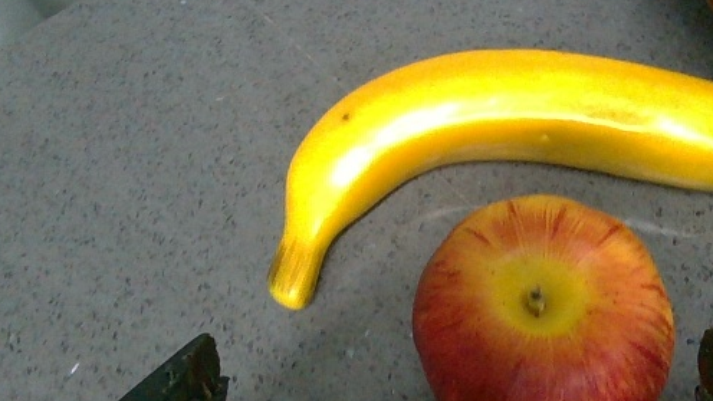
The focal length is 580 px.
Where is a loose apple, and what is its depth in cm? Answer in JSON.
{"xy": [542, 326], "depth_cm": 13.8}
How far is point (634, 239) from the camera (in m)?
0.145
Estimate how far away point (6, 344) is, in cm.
22.4
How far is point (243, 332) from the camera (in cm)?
21.3
